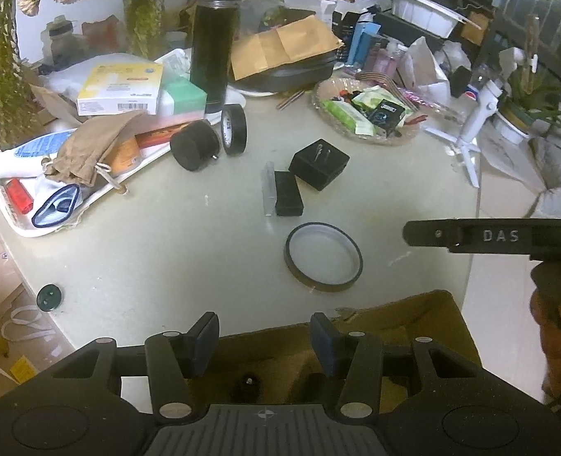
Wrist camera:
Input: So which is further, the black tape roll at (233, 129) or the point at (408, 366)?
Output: black tape roll at (233, 129)
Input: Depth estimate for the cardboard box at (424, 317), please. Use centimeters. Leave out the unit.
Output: 27.0
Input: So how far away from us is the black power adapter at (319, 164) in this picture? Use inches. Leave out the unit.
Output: 15.3
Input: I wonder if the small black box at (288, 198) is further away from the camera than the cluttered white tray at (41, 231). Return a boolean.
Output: true
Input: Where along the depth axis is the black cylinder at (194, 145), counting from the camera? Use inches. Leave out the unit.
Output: 13.9
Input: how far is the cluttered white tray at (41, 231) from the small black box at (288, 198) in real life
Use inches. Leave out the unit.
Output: 11.6
